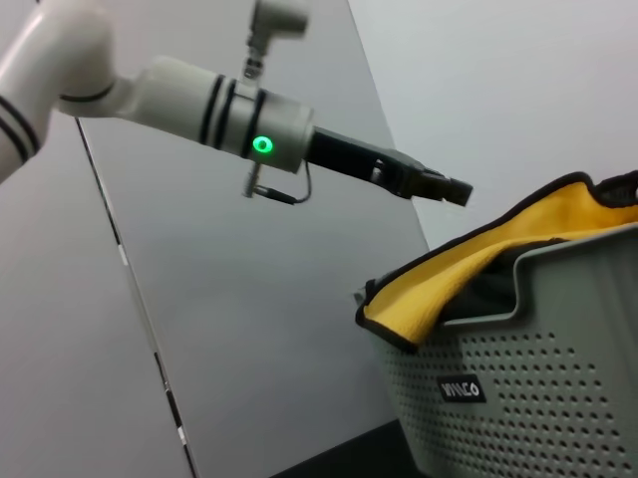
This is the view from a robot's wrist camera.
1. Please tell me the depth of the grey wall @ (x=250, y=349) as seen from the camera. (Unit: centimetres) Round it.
73 centimetres
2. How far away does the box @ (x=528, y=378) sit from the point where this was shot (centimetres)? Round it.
40 centimetres
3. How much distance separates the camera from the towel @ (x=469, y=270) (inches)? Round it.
17 inches
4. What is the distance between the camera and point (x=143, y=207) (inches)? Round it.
28 inches
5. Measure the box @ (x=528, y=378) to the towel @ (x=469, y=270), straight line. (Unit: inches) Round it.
3 inches
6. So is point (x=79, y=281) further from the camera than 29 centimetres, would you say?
yes
